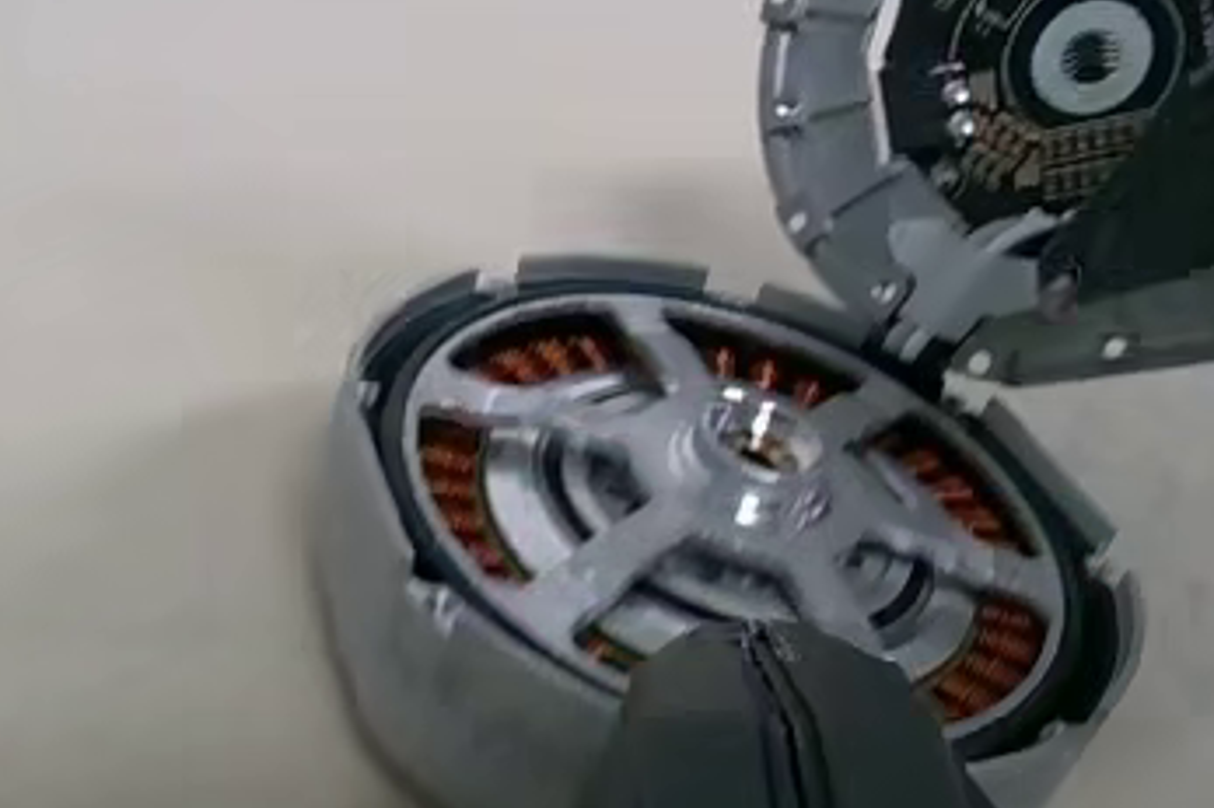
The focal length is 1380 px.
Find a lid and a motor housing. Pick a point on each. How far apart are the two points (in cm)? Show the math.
Lid: at (1089, 43), depth ≈ 16.6 cm
Motor housing: at (390, 589), depth ≈ 13.7 cm
Offset across the image ≈ 10.3 cm
Depth offset = 16.6 - 13.7 = 2.9 cm
Total distance = sqrt(offset across the image^2 + depth offset^2) = sqrt(10.3^2 + 2.9^2) = 10.7 cm
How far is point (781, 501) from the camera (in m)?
0.151
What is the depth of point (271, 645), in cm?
15.3
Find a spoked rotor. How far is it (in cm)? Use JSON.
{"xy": [736, 445], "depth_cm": 15.6}
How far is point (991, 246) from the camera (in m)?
0.171
